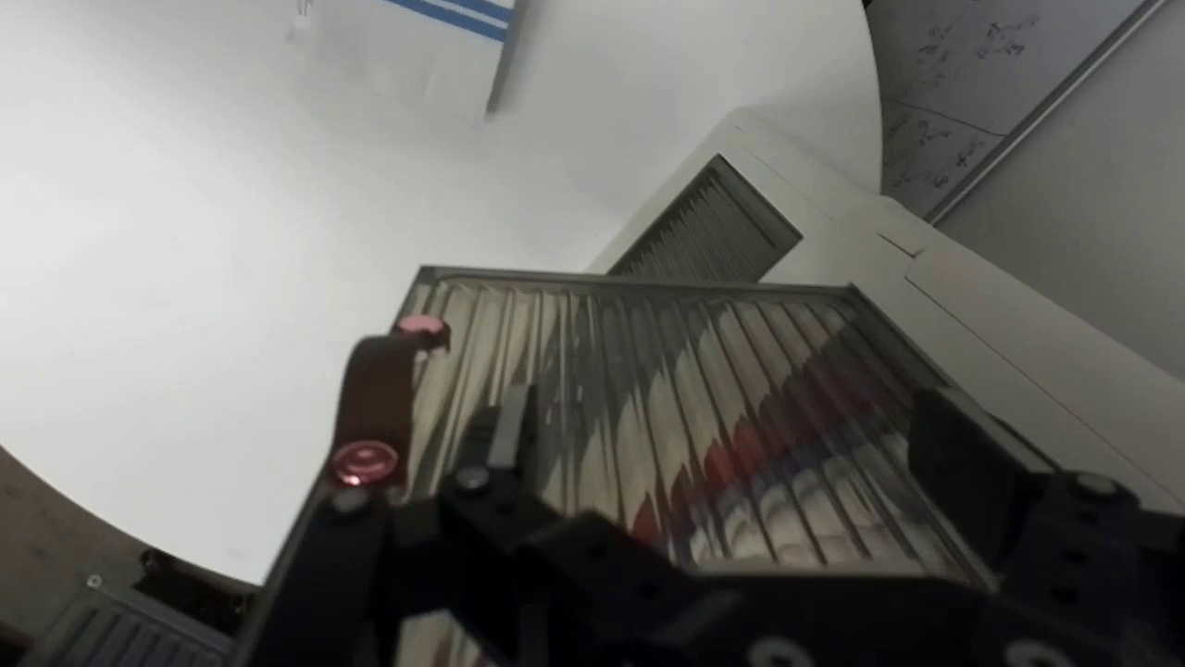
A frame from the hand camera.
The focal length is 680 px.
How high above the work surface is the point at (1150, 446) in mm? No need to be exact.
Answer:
472
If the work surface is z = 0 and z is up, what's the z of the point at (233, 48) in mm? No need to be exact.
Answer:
0
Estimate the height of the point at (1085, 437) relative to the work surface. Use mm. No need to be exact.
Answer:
460
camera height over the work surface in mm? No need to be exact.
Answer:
597
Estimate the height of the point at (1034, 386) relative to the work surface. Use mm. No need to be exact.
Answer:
436
